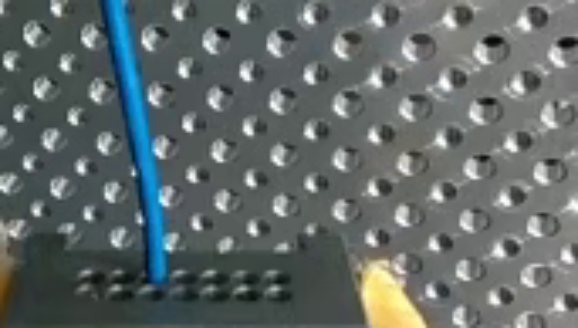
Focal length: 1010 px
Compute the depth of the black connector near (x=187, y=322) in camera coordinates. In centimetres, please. Approximately 11.1 centimetres.
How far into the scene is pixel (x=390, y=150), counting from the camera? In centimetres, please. Approximately 32.5 centimetres.
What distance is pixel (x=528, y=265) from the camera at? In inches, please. Approximately 13.4 inches.
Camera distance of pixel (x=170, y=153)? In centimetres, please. Approximately 34.1 centimetres.
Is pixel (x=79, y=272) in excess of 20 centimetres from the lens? No.
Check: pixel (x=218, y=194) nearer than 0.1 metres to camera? No.
